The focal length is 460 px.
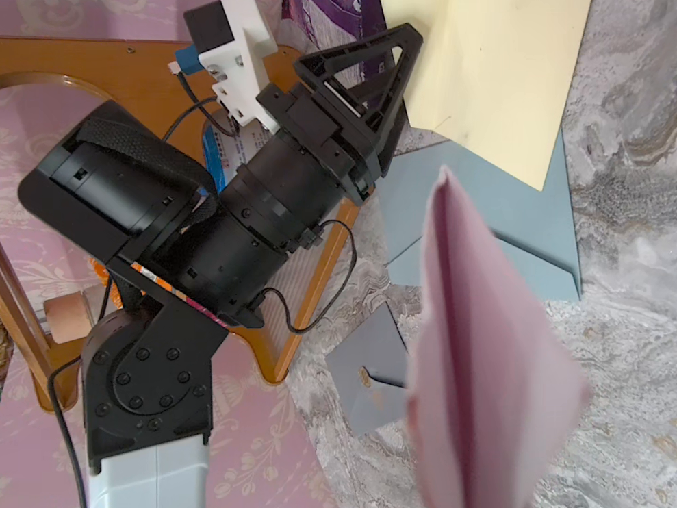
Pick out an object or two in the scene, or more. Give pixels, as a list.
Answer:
- pink folded letter paper (476, 391)

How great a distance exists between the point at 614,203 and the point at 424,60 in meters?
0.182

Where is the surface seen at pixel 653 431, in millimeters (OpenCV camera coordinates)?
(185, 99, 235)

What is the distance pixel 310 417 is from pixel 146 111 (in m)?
0.533

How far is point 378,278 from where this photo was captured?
0.488 m

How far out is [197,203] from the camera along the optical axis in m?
0.297

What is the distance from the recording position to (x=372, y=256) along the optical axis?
488 millimetres

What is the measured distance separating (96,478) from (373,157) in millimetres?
217

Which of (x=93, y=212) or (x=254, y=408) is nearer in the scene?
(x=93, y=212)

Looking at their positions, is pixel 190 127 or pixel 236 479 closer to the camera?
pixel 190 127

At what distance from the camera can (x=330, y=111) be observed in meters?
0.283

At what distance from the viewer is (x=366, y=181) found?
0.308 meters

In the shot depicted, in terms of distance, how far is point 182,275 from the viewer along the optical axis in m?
0.303

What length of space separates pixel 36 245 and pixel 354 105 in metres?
0.636

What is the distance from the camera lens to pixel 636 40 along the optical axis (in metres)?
0.201

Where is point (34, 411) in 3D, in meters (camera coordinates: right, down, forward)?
(-0.446, 0.228, 0.852)

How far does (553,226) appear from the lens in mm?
270

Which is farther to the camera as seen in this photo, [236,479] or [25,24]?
[236,479]
